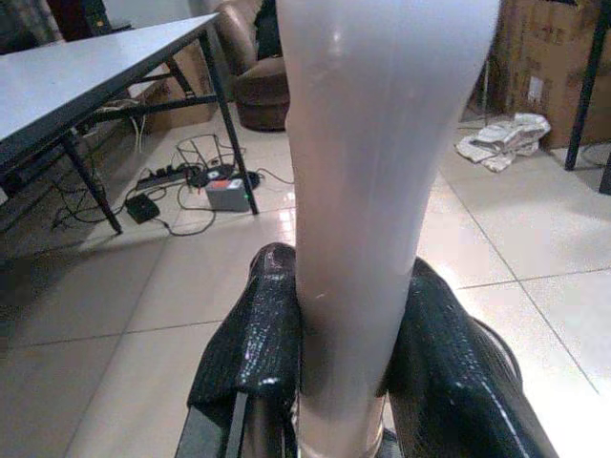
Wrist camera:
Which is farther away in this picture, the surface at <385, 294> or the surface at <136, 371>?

the surface at <136, 371>

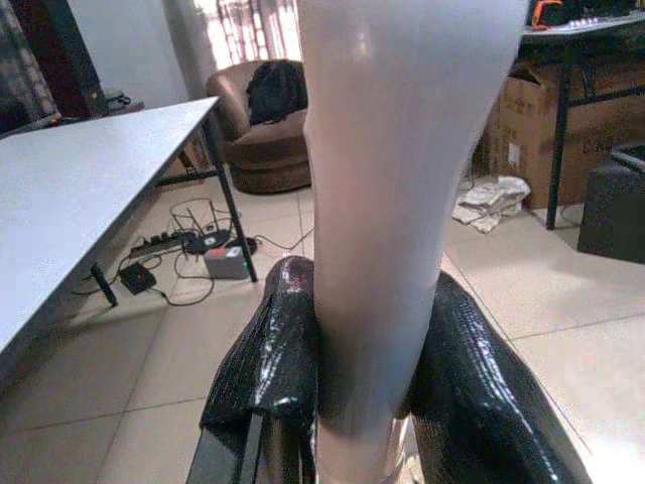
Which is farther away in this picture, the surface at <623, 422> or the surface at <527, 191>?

the surface at <527, 191>

